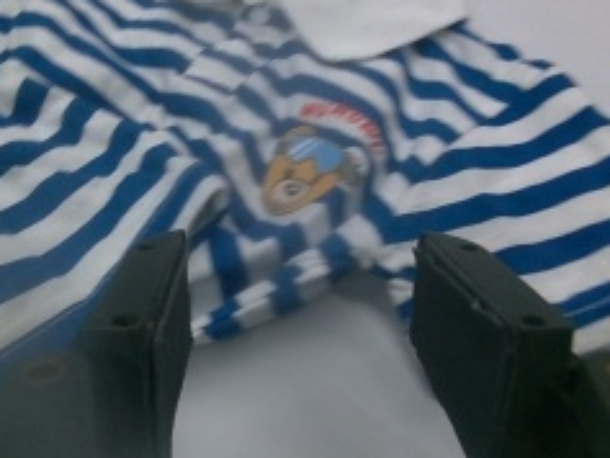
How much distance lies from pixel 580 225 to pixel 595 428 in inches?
5.02

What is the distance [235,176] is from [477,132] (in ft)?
0.275

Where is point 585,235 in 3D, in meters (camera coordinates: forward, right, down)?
(0.175, 0.083, 0.002)

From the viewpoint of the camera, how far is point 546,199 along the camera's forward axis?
0.182m

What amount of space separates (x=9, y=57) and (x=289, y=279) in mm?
157

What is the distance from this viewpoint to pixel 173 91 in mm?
210

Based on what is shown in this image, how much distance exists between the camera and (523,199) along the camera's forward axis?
0.181m

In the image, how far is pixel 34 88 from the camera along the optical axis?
21.3 cm

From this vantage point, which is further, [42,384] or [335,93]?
[335,93]

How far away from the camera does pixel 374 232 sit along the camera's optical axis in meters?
0.173

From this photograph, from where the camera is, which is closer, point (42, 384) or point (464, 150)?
point (42, 384)

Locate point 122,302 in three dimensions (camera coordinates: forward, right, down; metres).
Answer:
(0.075, -0.025, 0.010)

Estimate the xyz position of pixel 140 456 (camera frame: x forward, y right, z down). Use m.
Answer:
(0.070, -0.021, 0.029)

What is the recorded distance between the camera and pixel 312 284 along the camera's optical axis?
162mm

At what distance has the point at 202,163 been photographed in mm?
189

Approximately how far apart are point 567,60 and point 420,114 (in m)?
0.068

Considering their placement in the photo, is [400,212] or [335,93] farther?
[335,93]

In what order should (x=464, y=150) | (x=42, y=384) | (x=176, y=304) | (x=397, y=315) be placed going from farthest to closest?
1. (x=464, y=150)
2. (x=397, y=315)
3. (x=176, y=304)
4. (x=42, y=384)

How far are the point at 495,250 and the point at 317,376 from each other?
0.215ft

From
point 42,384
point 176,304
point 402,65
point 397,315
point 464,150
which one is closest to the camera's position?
point 42,384

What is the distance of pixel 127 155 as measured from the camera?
0.636 feet

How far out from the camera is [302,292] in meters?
0.161

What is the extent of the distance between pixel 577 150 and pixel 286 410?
0.128 meters
